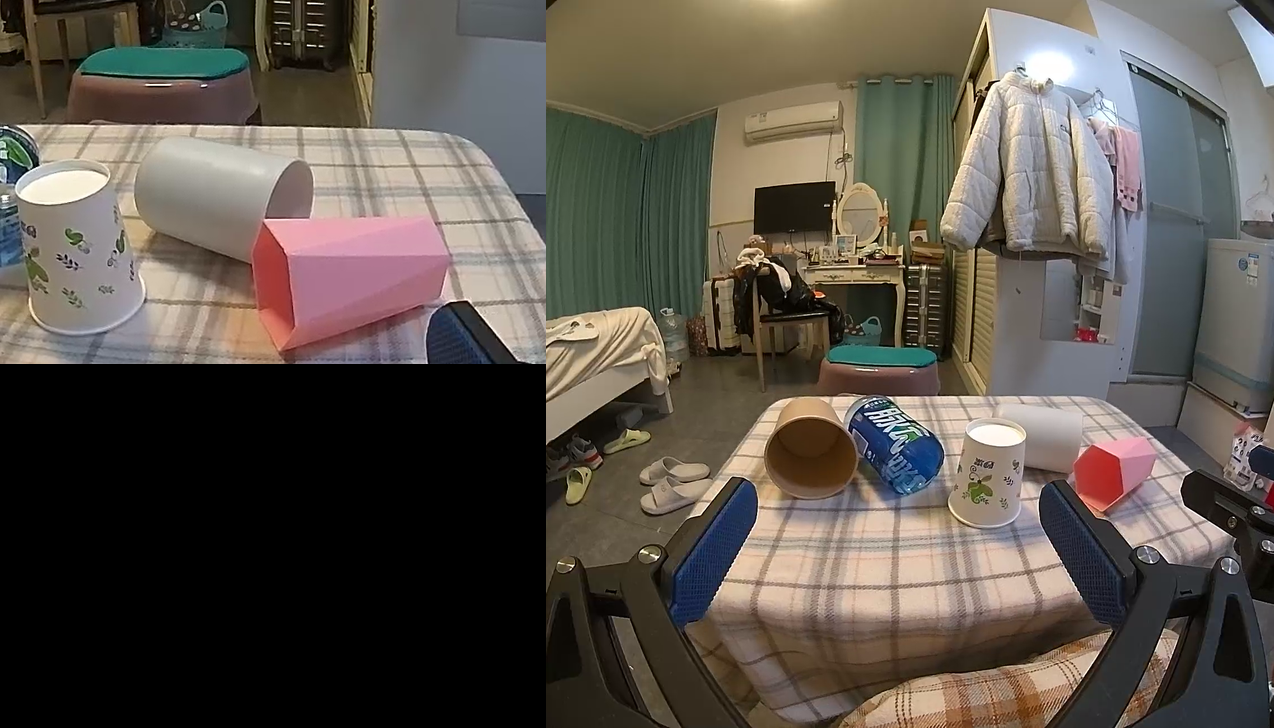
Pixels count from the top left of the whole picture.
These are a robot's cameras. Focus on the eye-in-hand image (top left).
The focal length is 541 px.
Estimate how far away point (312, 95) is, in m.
2.193
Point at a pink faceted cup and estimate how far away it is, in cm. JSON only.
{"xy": [348, 279], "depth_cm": 24.7}
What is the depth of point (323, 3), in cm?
233.6
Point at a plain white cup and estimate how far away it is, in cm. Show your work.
Position in the image: (221, 198)
Edge pixels: (211, 251), (234, 145)
Apparent span = √((234 − 211)² + (251 − 145)²) = 108 px
Real span ≈ 6.6 cm
Distance from the camera = focal length × real span ÷ apparent span = 541 × 6.6 ÷ 108 = 33.1 cm
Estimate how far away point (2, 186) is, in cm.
32.2
